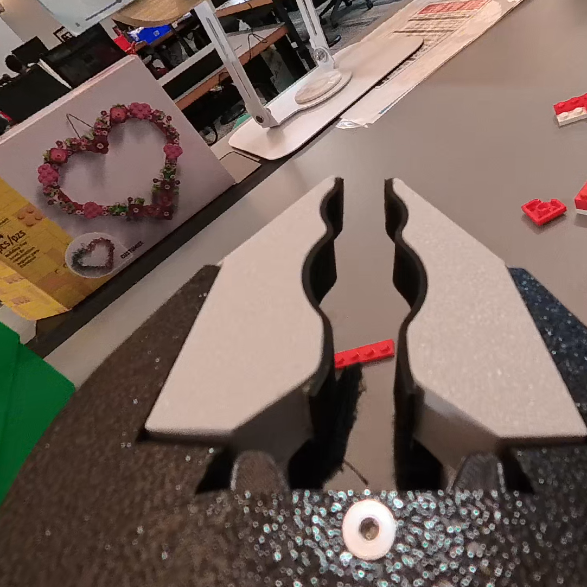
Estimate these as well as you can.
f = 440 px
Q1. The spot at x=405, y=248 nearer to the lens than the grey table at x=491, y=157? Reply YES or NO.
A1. YES.

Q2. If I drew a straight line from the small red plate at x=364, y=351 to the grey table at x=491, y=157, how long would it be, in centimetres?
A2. Best guess: 15.3cm.

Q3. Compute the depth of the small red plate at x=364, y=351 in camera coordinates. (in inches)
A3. I'd estimate 8.3in.

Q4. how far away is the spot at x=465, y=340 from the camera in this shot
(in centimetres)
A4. Approximately 7.6cm.

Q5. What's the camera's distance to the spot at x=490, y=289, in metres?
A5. I'd estimate 0.085m.

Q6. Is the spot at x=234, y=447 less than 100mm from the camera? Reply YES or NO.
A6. YES.

